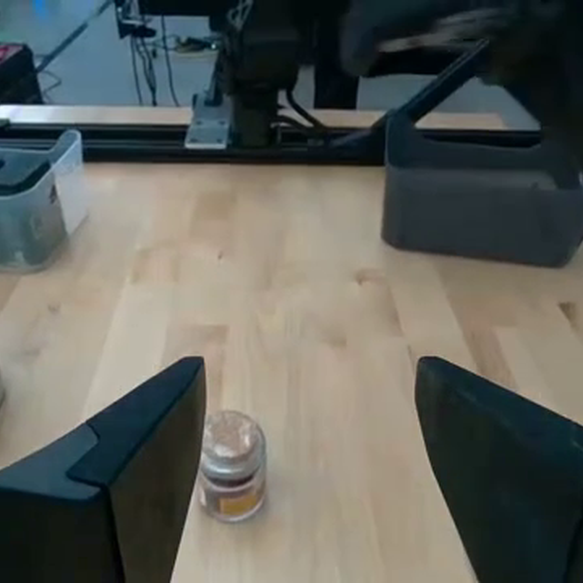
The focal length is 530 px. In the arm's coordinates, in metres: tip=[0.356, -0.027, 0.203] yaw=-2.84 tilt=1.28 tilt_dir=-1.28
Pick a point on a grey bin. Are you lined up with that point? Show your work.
Grey bin: at (485, 201)
Where the gripper would land if lowered straight down: below the picture
Gap right in the picture ≈ 0.188 m
Gap up in the picture ≈ 0.341 m
Picture right, in the arm's axes = (cos(yaw), sin(yaw)) = (cos(-2.84), sin(-2.84)) = (-0.955, -0.297)
Picture up, in the arm's axes = (-sin(yaw), cos(yaw)) = (0.297, -0.955)
Move = gap right · picture right + gap up · picture up = 0.188 · (-0.955, -0.297) + 0.341 · (0.297, -0.955) = (-0.078, -0.381) m
Target = tip + move = (0.356, -0.027) + (-0.078, -0.381) = (0.278, -0.408) m
Distance to move = √((-0.078)² + (-0.381)²) = 0.389 m
Lined up (within 0.02 m)? 0.389 ≥ 0.02, so no
